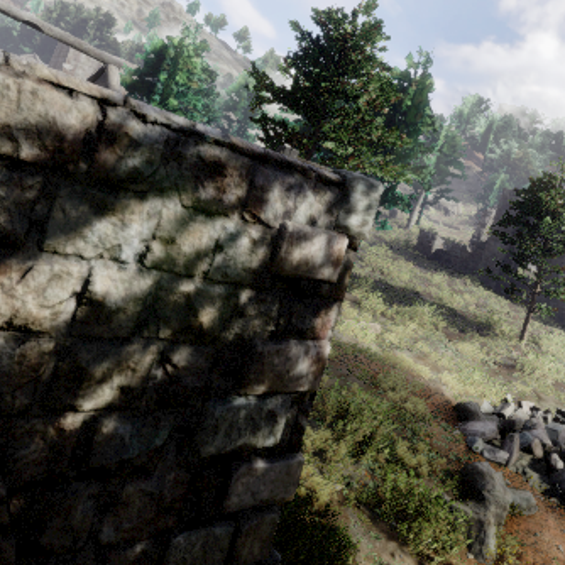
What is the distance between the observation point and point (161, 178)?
10.5 ft

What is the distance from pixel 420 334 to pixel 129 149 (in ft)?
55.4

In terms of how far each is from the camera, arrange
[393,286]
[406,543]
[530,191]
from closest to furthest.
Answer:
[406,543], [530,191], [393,286]

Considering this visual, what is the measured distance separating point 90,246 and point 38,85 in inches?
34.2

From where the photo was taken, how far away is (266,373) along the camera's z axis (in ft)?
13.3

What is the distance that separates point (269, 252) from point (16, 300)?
5.00 ft

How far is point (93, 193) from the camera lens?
119 inches

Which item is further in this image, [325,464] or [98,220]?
[325,464]

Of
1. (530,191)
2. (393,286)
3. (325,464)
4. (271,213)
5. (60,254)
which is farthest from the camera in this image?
(393,286)

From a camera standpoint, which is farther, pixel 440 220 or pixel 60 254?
pixel 440 220

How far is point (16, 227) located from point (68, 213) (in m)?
0.24

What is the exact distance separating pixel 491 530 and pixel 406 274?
67.3 feet

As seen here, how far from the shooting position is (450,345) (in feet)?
62.5

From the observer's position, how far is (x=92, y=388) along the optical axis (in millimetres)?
3383

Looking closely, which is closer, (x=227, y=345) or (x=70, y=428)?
(x=70, y=428)

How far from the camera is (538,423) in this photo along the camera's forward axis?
45.6 feet

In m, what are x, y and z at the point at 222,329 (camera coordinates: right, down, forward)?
(-0.37, 0.27, 3.80)

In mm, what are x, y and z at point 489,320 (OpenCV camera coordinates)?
(8934, 1580, 22861)

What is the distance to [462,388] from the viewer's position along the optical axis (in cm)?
1499

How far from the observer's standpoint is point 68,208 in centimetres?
297

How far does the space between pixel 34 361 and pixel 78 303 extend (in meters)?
0.34

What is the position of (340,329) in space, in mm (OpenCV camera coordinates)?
(1821, 1281, 16564)

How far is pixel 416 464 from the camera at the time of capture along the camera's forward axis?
33.8ft
